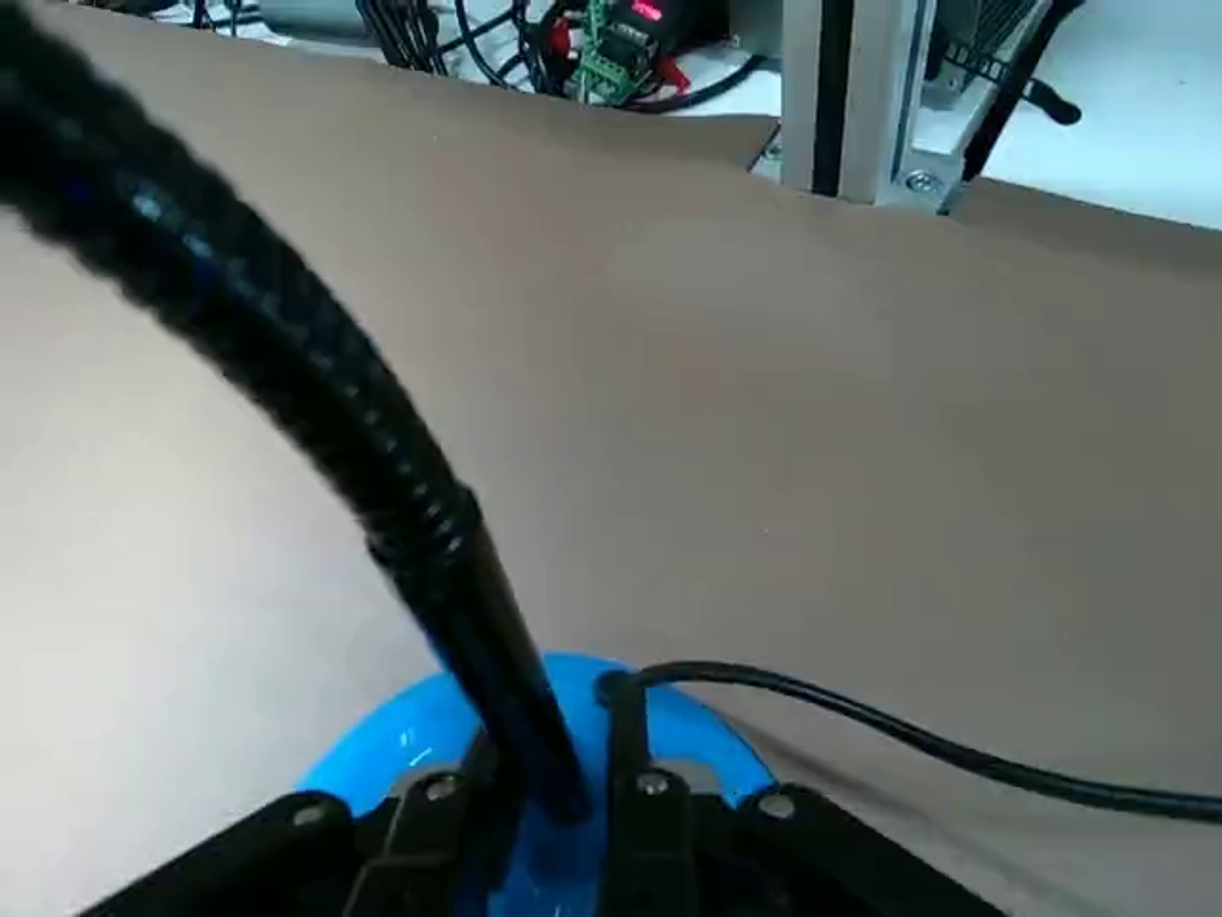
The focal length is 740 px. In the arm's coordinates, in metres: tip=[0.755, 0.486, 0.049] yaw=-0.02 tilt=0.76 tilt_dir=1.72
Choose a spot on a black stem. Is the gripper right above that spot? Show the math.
Black stem: pixel (344, 461)
Spot straight below the gripper: (572, 720)
Error right in the image ~ 0.003 m
Error up in the image ~ -0.011 m (measured parallel to the ground, though from here the point appears above the landing spot)
Image right, in the arm's axes = (cos(yaw), sin(yaw)) = (cos(-0.02), sin(-0.02)) = (1.000, -0.020)
Image up, in the arm's axes = (-sin(yaw), cos(yaw)) = (0.020, 1.000)
Move = error right * image right + error up * image up = 0.003 * (1.000, -0.020) + (-0.011) * (0.020, 1.000) = (0.003, -0.011) m
Goal = tip + move = (0.755, 0.486) + (0.003, -0.011) = (0.758, 0.475) m
Length of the move = sqrt(0.003**2 + (-0.011)**2) = 0.011 m
Lined up (within 0.02 m)? 0.011 < 0.02, so yes
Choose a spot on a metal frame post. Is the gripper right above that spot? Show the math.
Metal frame post: pixel (862, 98)
Spot straight below the gripper: (572, 720)
Error right in the image ~ 0.096 m
Error up in the image ~ 0.197 m
Image right, in the arm's axes = (cos(yaw), sin(yaw)) = (cos(-0.02), sin(-0.02)) = (1.000, -0.020)
Image up, in the arm's axes = (-sin(yaw), cos(yaw)) = (0.020, 1.000)
Move = error right * image right + error up * image up = 0.096 * (1.000, -0.020) + 0.197 * (0.020, 1.000) = (0.100, 0.195) m
Goal = tip + move = (0.755, 0.486) + (0.100, 0.195) = (0.855, 0.681) m
Length of the move = sqrt(0.100**2 + 0.195**2) = 0.219 m
Lined up (within 0.02 m)? 0.219 >= 0.02, so no
